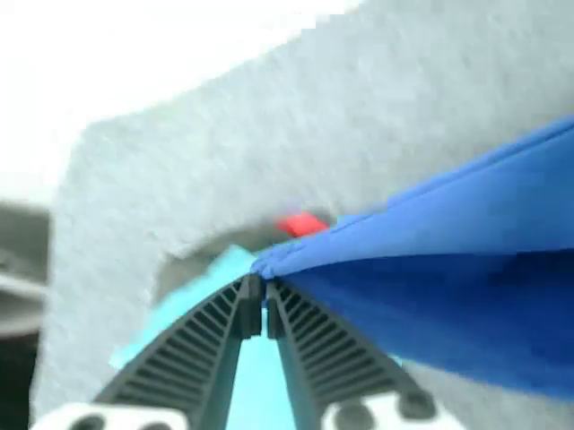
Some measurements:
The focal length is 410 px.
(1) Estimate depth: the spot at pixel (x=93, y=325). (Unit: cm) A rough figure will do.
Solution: It's 37 cm away.
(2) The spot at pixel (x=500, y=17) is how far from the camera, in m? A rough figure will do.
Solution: The camera is 0.29 m from the spot at pixel (x=500, y=17).
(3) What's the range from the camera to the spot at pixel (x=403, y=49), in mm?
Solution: About 322 mm from the camera.
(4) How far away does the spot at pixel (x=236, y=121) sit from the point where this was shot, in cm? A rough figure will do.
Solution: Around 38 cm.
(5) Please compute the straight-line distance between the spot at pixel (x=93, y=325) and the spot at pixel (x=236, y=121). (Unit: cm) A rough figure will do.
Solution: 22 cm or so.
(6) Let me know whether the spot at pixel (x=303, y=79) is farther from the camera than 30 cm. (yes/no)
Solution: Yes.
